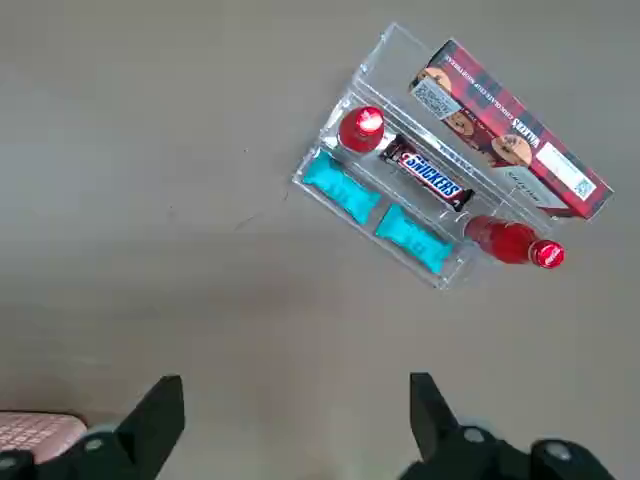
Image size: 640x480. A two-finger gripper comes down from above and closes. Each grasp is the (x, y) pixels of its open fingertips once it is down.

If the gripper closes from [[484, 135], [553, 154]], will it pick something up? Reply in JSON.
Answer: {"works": false, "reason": "too_narrow"}

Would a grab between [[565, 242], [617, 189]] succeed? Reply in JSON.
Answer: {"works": false, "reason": "slips"}

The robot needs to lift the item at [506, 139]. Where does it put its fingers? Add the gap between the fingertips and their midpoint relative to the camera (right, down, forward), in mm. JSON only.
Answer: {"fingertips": [[489, 170], [541, 112]], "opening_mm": 83, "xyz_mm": [217, -112, 430]}

